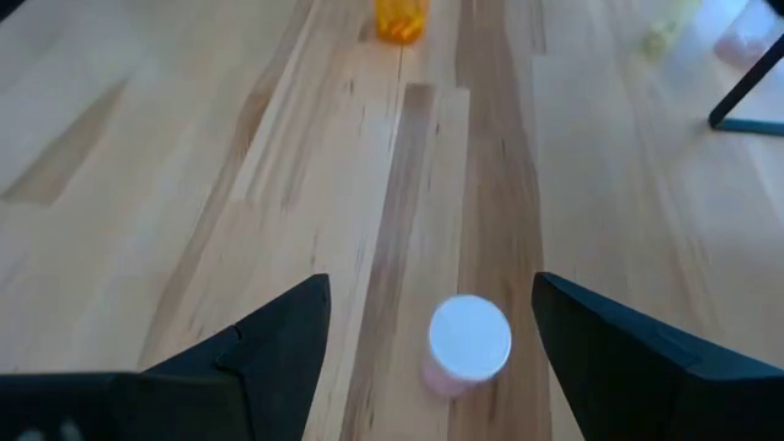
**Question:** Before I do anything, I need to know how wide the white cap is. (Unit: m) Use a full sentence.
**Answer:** The real-world width of the white cap is close to 0.026 meters.

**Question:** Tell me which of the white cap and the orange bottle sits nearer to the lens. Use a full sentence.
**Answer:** Comparing the white cap and the orange bottle, the smaller distance from the camera belongs to the white cap.

